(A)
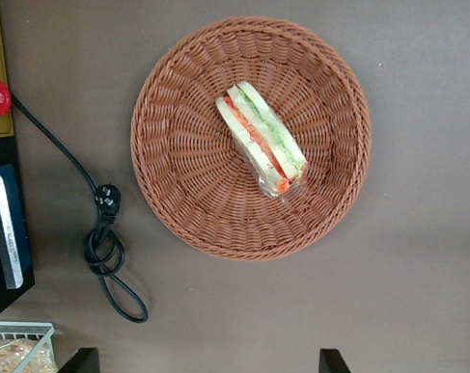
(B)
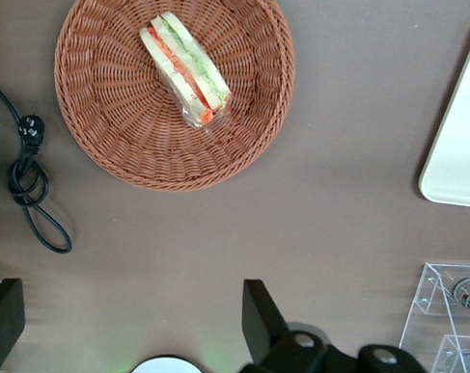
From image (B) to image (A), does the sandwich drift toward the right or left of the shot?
Right.

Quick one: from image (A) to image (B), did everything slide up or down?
Up.

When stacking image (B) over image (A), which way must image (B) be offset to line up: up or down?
Down.

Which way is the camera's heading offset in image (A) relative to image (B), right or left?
Left.

